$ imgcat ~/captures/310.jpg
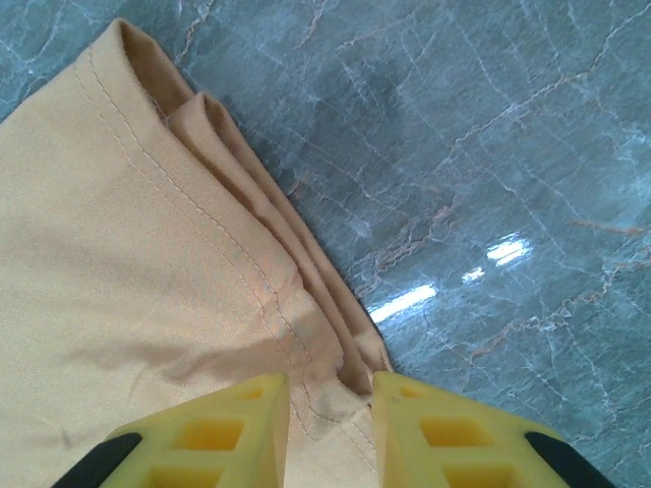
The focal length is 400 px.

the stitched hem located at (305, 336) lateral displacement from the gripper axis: 0.8 cm left.
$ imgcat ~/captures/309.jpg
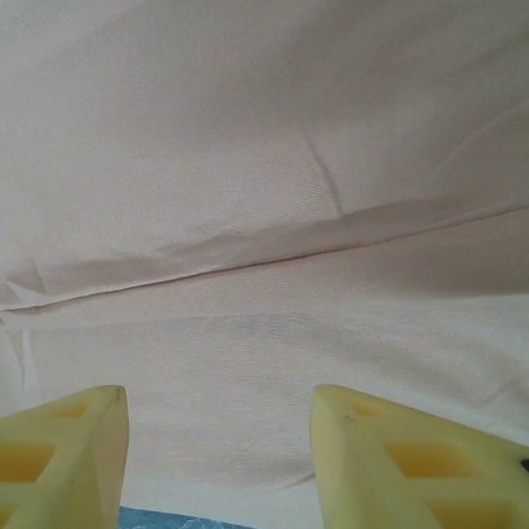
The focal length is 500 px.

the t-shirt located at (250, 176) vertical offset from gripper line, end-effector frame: 2.3 cm up.
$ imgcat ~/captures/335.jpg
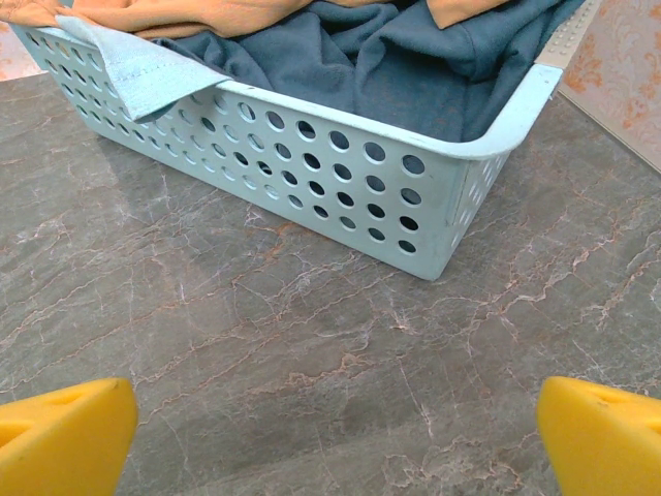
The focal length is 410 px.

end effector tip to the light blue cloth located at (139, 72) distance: 13.7 cm.
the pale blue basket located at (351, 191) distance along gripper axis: 9.1 cm.
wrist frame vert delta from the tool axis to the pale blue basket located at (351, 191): 1.9 cm up.
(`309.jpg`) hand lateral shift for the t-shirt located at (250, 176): 0.9 cm right.
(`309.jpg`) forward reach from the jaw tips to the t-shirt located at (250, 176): 6.4 cm.
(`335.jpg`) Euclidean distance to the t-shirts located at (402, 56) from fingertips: 15.0 cm.
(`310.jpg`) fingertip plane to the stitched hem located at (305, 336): 2.9 cm.
